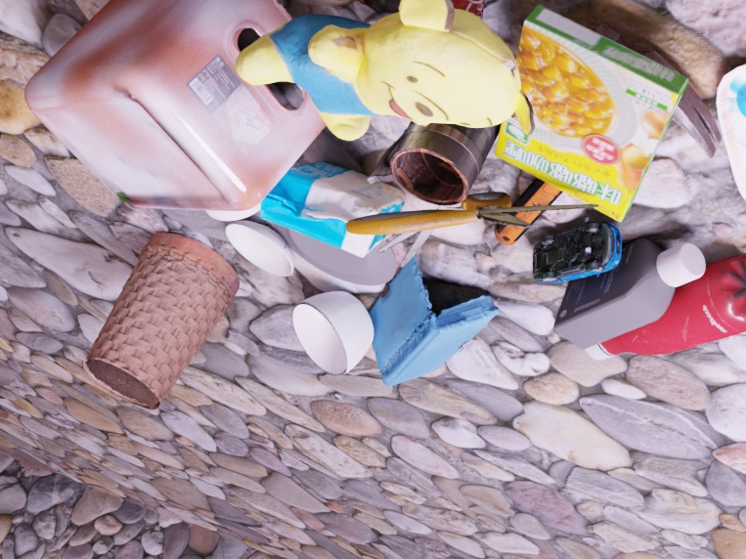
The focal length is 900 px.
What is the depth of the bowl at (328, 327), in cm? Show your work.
Edge pixels: (334, 291), (334, 374)
Actual size ≈ 11.4 cm
Size in pixels = 374 - 291 = 83 px
Distance = focal length × actual size / size in pixels = 900 × 11.4 / 83 = 123.6 cm
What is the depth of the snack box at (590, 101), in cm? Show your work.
Edge pixels: (519, 40), (673, 117)
Actual size ≈ 14.2 cm
Size in pixels = √((673 - 519)² + (117 - 40)²) = 172 px
Distance = focal length × actual size / size in pixels = 900 × 14.2 / 172 = 74.3 cm
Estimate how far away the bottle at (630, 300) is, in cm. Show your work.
Edge pixels: (560, 336), (696, 245)
Actual size ≈ 16.5 cm
Size in pixels = √((696 - 560)² + (336 - 245)²) = 164 px
Distance = focal length × actual size / size in pixels = 900 × 16.5 / 164 = 90.5 cm
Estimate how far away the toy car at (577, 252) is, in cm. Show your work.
Edge pixels: (532, 262), (622, 241)
Actual size ≈ 9.5 cm
Size in pixels = √((622 - 532)² + (262 - 241)²) = 92 px
Distance = focal length × actual size / size in pixels = 900 × 9.5 / 92 = 92.9 cm
